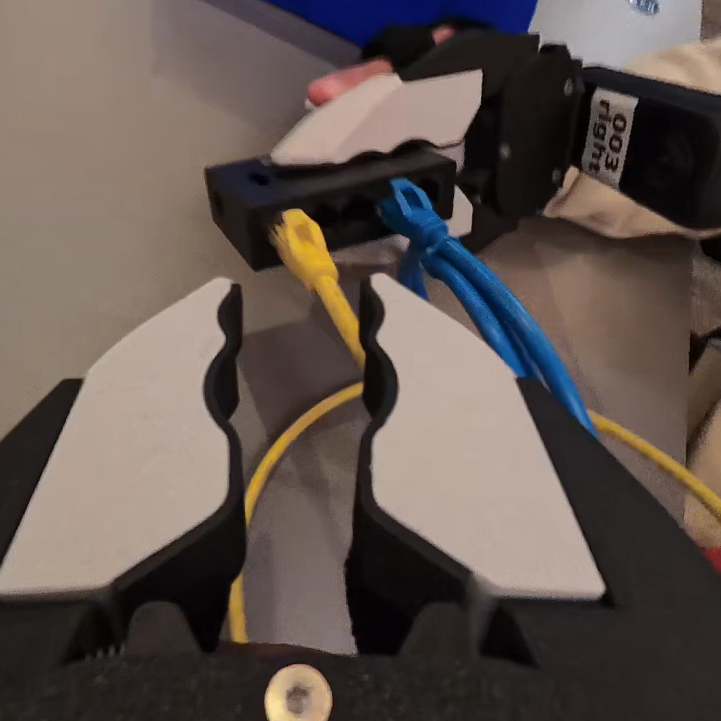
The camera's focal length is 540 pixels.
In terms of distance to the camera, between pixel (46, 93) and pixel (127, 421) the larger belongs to pixel (46, 93).
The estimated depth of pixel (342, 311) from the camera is 16 cm.
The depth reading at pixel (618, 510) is 8 cm.
